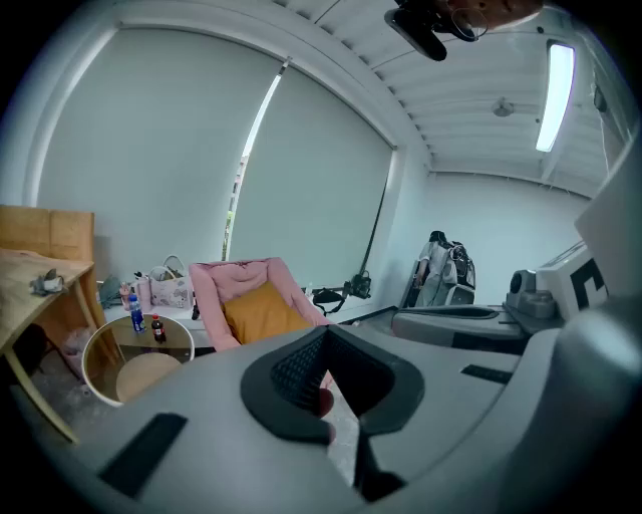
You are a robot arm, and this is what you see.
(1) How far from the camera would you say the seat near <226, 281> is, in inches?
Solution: 26.5 inches
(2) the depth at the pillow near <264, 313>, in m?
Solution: 0.682 meters
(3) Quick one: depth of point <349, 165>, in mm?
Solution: 1491 millimeters
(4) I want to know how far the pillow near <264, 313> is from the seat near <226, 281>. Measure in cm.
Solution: 25.0 centimeters
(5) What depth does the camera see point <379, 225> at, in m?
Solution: 2.081 meters
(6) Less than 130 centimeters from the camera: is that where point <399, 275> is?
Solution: no
